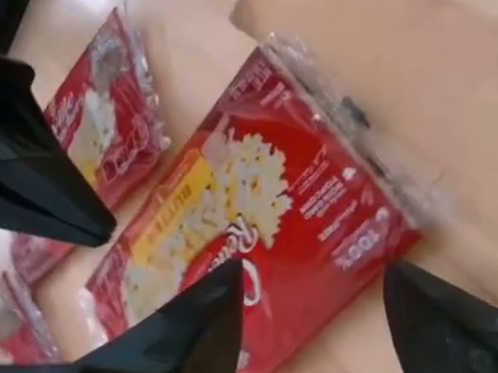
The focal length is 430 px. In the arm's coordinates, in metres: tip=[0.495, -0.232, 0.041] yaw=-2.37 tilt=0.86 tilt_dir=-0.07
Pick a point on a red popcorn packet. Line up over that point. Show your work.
Red popcorn packet: at (278, 196)
Spot straight below the gripper: (361, 288)
Offset right in the picture ~ -0.029 m
Offset up in the picture ~ 0.034 m
Picture right, in the arm's axes = (cos(yaw), sin(yaw)) = (cos(-2.37), sin(-2.37)) = (-0.717, -0.697)
Picture up, in the arm's axes = (-sin(yaw), cos(yaw)) = (0.697, -0.717)
Move = offset right * picture right + offset up * picture up = -0.029 * (-0.717, -0.697) + 0.034 * (0.697, -0.717) = (0.044, -0.004) m
Target = tip + move = (0.495, -0.232) + (0.044, -0.004) = (0.539, -0.236) m
Distance to move = sqrt(0.044**2 + (-0.004)**2) = 0.044 m
Lined up to begin with (within 0.02 m)? 0.044 >= 0.02, so no
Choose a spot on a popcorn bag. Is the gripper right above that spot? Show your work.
Popcorn bag: at (13, 341)
Spot straight below the gripper: (361, 288)
Offset right in the picture ~ -0.241 m
Offset up in the picture ~ -0.022 m
Picture right, in the arm's axes = (cos(yaw), sin(yaw)) = (cos(-2.37), sin(-2.37)) = (-0.717, -0.697)
Picture up, in the arm's axes = (-sin(yaw), cos(yaw)) = (0.697, -0.717)
Move = offset right * picture right + offset up * picture up = -0.241 * (-0.717, -0.697) + (-0.022) * (0.697, -0.717) = (0.157, 0.184) m
Target = tip + move = (0.495, -0.232) + (0.157, 0.184) = (0.652, -0.048) m
Distance to move = sqrt(0.157**2 + 0.184**2) = 0.242 m
Lined up (within 0.02 m)? 0.242 >= 0.02, so no
